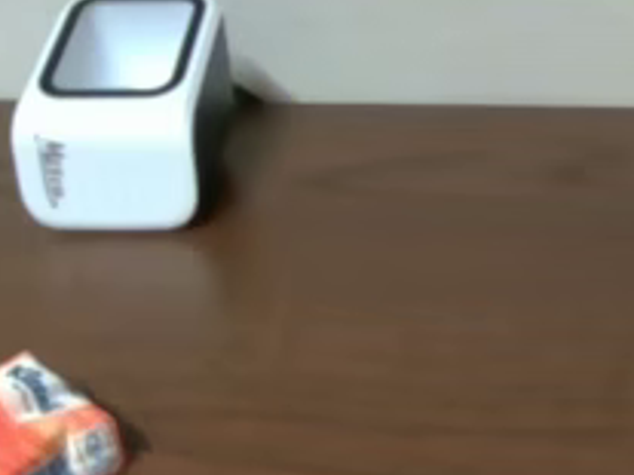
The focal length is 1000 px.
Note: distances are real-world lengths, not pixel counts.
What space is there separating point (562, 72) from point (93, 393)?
329 mm

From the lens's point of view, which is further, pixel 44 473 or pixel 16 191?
pixel 16 191

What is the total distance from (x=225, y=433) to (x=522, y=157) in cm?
25.0

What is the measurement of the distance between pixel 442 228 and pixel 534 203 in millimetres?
51

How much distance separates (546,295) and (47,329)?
21.4 cm

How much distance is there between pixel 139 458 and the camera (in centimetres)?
36.7

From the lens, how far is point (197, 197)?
49.0cm

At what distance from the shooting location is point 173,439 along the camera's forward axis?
1.225 feet

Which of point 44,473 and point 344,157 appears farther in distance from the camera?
point 344,157

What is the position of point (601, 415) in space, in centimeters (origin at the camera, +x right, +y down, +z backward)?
(10.5, 6.5, -35.3)

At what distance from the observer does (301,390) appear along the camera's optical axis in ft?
1.275

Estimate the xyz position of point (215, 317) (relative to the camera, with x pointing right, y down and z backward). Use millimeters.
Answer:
(-41, 34, -438)

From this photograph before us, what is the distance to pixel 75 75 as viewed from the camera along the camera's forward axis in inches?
19.98

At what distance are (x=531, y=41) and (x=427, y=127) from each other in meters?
0.079

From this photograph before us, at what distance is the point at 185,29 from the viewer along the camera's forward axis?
0.517 meters

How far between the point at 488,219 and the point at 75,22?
23.2 centimetres

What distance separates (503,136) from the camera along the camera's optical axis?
56.5cm

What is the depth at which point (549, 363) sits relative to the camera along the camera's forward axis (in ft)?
1.252

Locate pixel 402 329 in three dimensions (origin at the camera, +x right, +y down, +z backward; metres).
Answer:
(0.037, 0.038, -0.414)

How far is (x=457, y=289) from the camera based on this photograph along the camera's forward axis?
435 mm

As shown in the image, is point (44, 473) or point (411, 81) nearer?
point (44, 473)
